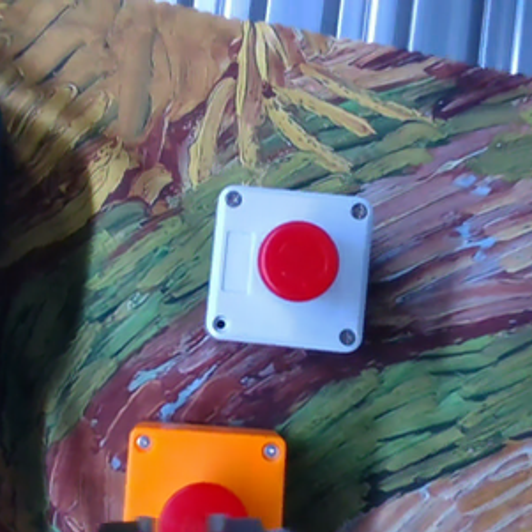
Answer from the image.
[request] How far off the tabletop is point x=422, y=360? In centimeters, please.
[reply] 0.0 centimetres
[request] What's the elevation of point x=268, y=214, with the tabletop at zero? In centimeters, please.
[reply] 6.7 centimetres
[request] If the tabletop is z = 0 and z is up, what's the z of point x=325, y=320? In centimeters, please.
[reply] 6.7 centimetres
